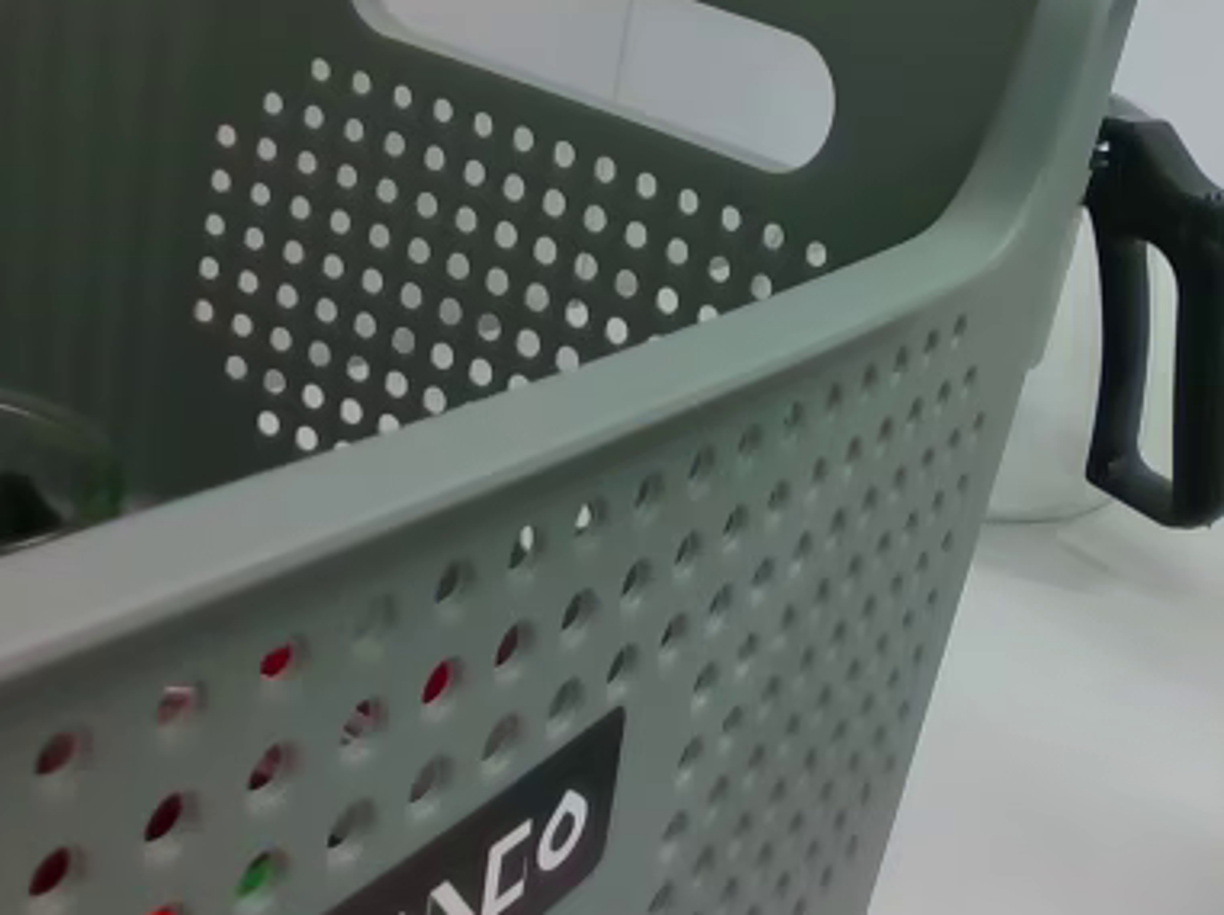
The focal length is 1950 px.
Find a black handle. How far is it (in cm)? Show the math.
Location: (1145, 194)
Endpoints: (1167, 123), (1167, 524)
Size in pixels = 524 − 123 = 401 px
Physical size ≈ 10.7 cm
Depth = focal length × physical size / size in pixels = 1950 × 10.7 / 401 = 52.0 cm
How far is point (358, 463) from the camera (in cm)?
15.6
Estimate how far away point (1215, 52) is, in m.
0.91
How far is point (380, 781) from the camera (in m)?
0.17
